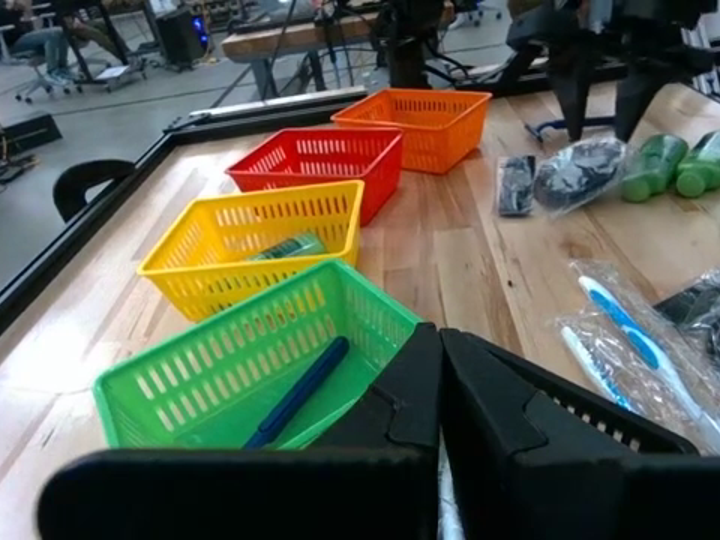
i need the depth for the spot at [152, 395]
I'd estimate 30.4 centimeters.

What depth does the camera see the spot at [515, 143] at?
61.8 centimeters, roughly.

When you look at this picture and think about how far things are from the camera, which would you say is nearer, the spot at [137, 315] or the spot at [330, 374]?
The spot at [330, 374] is closer.

quick check: the spot at [122, 423] or the spot at [20, 302] closer to cam?
The spot at [122, 423] is in front.

Estimate depth: the spot at [153, 183].
It's roughly 73.7 centimeters from the lens.

